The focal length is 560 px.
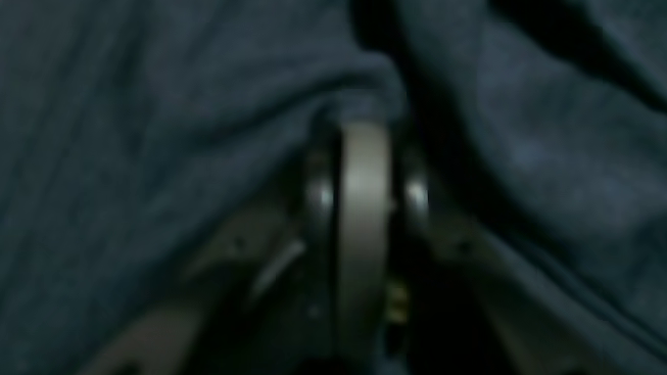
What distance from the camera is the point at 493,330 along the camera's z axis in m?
0.07

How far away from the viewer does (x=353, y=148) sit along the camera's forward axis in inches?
3.87

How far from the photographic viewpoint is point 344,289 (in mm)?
99

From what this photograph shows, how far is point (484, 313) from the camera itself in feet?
0.23

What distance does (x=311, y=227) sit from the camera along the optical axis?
0.09m

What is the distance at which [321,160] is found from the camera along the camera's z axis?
0.10m
